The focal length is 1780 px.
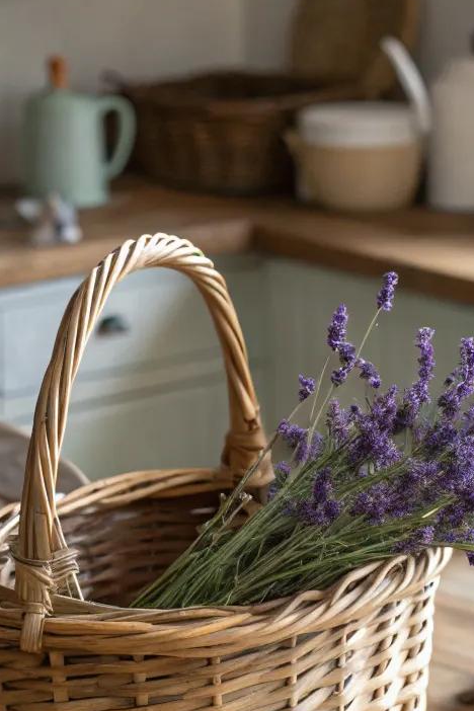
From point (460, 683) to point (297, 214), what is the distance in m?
1.75

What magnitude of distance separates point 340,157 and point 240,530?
6.77 feet

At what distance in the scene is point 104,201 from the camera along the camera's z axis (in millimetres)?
3226

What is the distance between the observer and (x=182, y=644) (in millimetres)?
992

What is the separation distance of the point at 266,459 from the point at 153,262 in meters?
0.18

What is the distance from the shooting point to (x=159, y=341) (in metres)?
2.99

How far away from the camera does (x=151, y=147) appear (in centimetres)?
342

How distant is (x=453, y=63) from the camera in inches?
121

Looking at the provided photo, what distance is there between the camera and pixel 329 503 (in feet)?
3.49

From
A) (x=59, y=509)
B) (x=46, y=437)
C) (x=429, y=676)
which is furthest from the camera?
(x=429, y=676)

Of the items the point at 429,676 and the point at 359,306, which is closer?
the point at 429,676

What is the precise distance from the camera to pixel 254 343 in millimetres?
3106

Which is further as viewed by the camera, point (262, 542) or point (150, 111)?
point (150, 111)

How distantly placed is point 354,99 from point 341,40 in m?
0.21

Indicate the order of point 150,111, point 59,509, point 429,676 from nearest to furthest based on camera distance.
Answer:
1. point 59,509
2. point 429,676
3. point 150,111

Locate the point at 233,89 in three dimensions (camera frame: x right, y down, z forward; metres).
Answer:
(-0.01, -0.53, 3.60)

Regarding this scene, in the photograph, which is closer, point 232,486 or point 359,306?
point 232,486

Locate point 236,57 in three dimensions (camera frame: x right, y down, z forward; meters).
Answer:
(0.00, -0.63, 3.80)

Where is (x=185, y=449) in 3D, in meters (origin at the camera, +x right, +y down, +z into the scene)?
(-0.09, 0.16, 3.07)

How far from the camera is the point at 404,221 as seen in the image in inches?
121

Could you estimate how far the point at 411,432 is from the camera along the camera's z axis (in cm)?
109

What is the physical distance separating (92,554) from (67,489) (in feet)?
1.29

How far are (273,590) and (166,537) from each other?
27 centimetres
